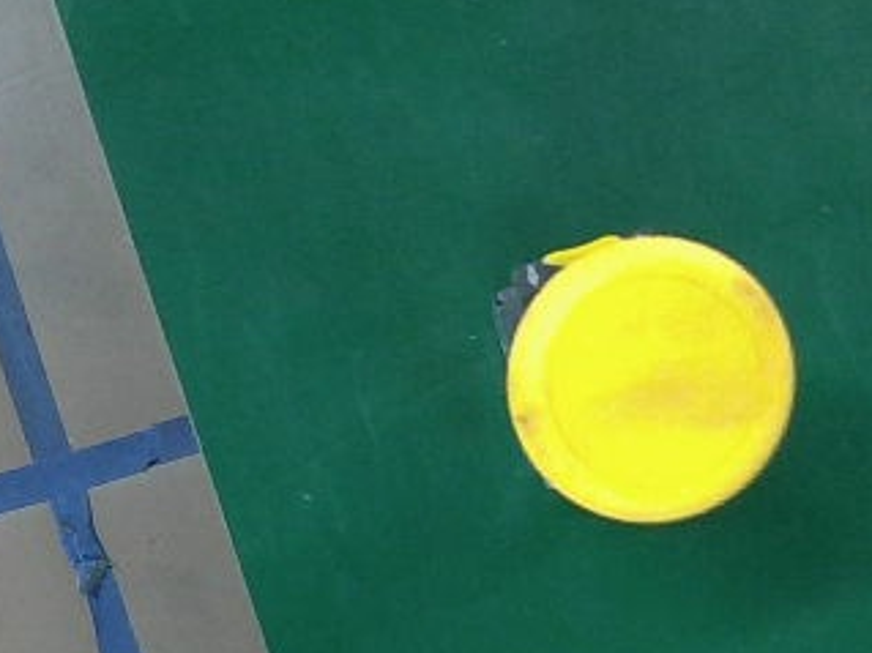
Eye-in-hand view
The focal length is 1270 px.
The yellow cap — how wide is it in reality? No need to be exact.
about 4 centimetres
